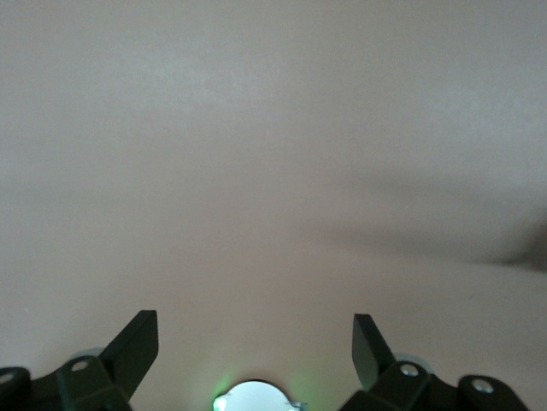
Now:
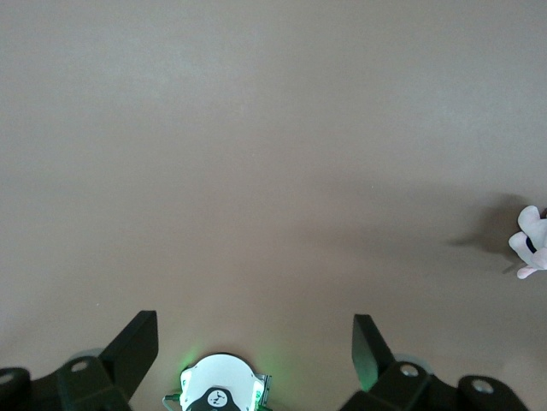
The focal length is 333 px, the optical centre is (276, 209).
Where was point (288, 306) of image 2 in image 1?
[321, 331]
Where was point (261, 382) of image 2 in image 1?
[296, 409]
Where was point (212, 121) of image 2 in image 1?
[235, 146]
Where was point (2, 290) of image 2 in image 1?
[40, 320]
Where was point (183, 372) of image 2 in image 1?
[216, 400]
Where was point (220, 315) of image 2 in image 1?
[251, 341]
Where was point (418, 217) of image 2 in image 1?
[455, 233]
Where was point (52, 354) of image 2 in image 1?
hidden
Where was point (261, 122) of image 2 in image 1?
[284, 144]
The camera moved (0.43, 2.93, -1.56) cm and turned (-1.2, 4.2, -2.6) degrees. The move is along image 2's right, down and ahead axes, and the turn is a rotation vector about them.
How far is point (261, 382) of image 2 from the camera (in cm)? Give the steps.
Same point in image 1: (296, 409)
Lens distortion: small
Corrected for the turn = (296, 409) rotated by (1.2, -4.2, 2.6) degrees = (263, 400)
Shift in y = 400 - 382 = 18 px
Pixels from centre = 400 - 209 = 191 px
Depth = (focal length × move down - pixels from centre × move ahead) / shift = (333 × 2.93 - 191 × (-1.56)) / 18 = (975.69 - (-297.96)) / 18 = 1273.65 / 18 = 70.8 cm
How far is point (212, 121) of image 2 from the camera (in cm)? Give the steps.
Same point in image 1: (235, 146)
Lens distortion: small
Corrected for the turn = (235, 146) rotated by (1.2, -4.2, 2.6) degrees = (213, 136)
Shift in y = 136 - 121 = 15 px
Pixels from centre = 136 - 209 = -73 px
Depth = (focal length × move down - pixels from centre × move ahead) / shift = (333 × 2.93 - (-73) × (-1.56)) / 15 = (975.69 - 113.88) / 15 = 861.81 / 15 = 57.5 cm
